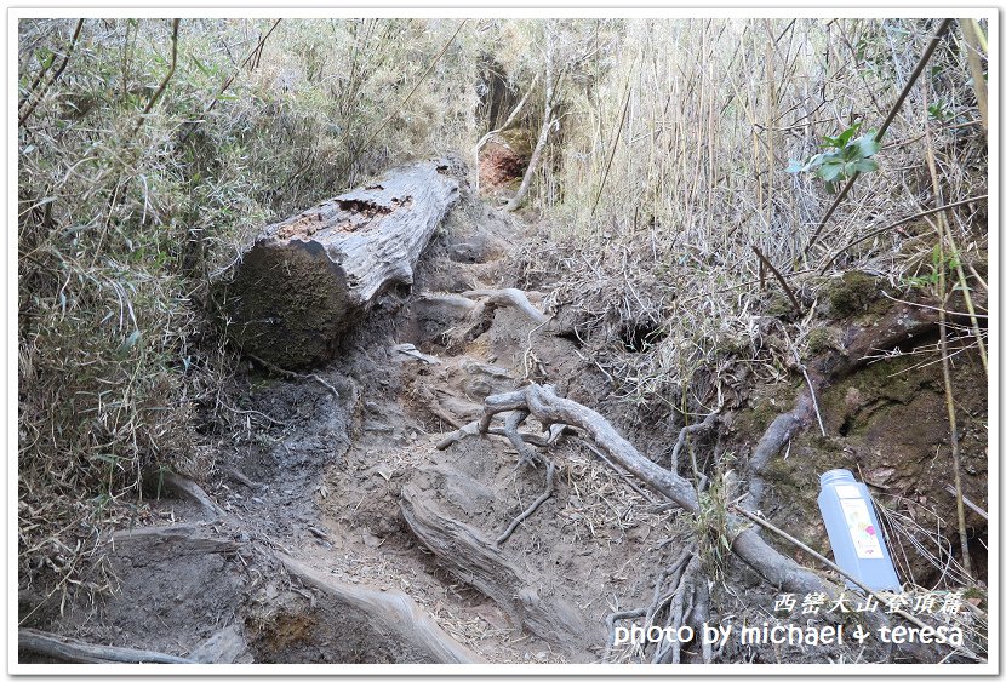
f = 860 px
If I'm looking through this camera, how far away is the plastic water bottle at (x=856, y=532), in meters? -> approximately 1.880 meters
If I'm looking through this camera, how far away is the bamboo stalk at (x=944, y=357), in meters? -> approximately 1.849 meters
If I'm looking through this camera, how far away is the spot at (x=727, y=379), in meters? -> approximately 2.343 meters
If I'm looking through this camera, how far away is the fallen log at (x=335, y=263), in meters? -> approximately 2.755 meters
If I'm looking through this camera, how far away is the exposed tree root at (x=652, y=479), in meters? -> approximately 2.166 meters
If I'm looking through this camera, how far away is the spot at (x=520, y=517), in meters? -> approximately 2.425 meters
